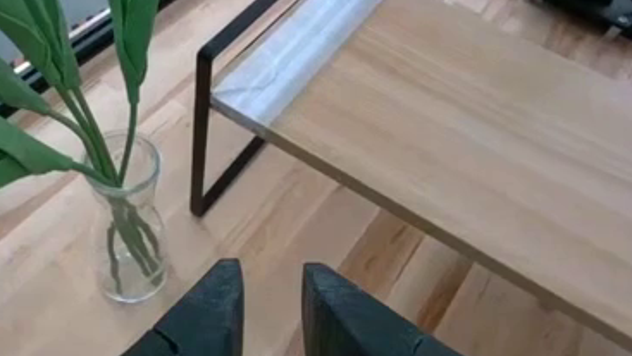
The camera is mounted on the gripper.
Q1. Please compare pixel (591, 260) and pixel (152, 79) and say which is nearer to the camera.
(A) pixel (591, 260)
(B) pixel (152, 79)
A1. A

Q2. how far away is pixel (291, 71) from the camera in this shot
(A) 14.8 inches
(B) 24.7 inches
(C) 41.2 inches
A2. A

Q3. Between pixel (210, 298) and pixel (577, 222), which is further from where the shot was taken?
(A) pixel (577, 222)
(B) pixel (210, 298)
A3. A

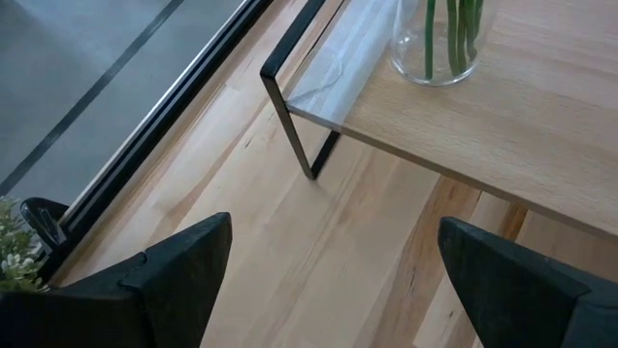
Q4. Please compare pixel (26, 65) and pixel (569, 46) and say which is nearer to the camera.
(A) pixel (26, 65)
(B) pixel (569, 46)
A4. B

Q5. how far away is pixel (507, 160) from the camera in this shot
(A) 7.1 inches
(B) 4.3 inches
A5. A

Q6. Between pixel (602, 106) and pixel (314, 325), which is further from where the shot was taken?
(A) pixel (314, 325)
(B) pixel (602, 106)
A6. A

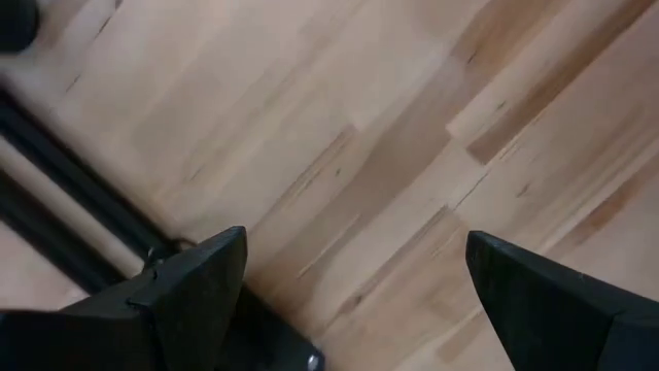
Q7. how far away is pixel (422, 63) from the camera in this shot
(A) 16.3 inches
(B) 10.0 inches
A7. B

